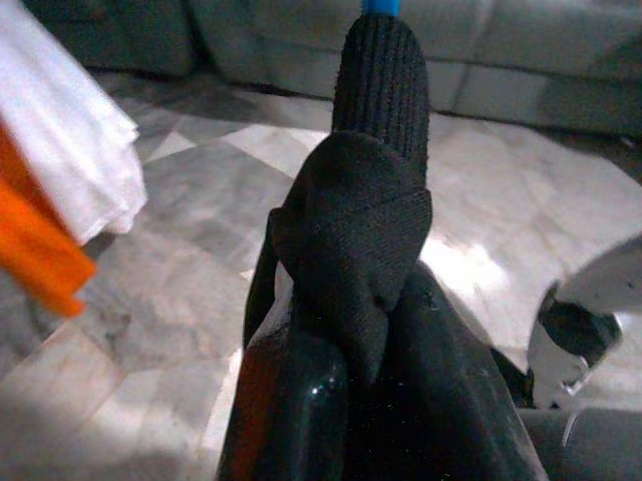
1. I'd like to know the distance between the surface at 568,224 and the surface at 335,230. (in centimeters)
112.7 centimeters.
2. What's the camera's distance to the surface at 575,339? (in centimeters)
52.0 centimeters.
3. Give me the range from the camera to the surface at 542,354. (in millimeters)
600 millimeters.
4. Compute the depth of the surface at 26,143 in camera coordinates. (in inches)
23.4 inches.
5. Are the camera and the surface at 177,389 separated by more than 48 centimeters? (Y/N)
Y.
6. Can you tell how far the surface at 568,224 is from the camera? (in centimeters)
100.7 centimeters.
